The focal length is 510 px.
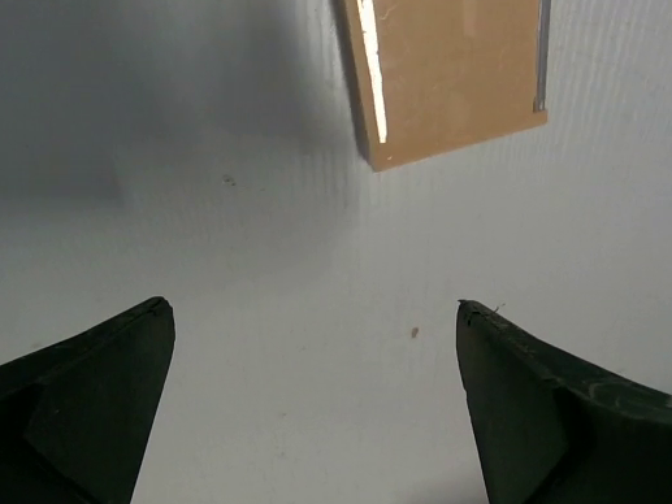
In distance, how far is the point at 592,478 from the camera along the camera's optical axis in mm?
72

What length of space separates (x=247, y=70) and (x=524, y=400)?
0.126 m

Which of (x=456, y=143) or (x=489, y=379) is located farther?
(x=456, y=143)

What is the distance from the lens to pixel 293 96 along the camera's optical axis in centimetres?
17.1

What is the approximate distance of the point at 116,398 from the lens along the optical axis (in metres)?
0.110

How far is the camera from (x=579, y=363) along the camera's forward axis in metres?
0.096

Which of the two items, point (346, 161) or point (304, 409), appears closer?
point (346, 161)

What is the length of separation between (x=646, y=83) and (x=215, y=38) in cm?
16.4

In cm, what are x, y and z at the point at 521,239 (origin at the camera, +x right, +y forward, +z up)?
(8.4, 23.1, 0.6)

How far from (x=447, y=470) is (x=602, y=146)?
22.7cm

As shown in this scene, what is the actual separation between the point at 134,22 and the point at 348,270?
12.2 centimetres

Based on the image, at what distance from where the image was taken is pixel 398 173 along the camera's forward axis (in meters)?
0.197

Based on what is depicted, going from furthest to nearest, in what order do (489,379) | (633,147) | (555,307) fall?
(555,307) > (633,147) > (489,379)

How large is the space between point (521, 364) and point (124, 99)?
13.8cm

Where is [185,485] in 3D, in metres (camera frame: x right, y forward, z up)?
(-0.083, 0.279, -0.129)

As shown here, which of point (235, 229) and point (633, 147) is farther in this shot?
point (633, 147)

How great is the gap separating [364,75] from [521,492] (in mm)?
126

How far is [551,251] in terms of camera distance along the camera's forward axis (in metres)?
0.239

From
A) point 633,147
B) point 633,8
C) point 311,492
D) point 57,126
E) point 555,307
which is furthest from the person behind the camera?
point 311,492

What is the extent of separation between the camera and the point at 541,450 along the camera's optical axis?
8.9 centimetres

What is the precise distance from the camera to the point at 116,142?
0.166m

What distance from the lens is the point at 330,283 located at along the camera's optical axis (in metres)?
0.220

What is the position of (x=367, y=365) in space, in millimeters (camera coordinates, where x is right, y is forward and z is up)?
(16, 256, -57)
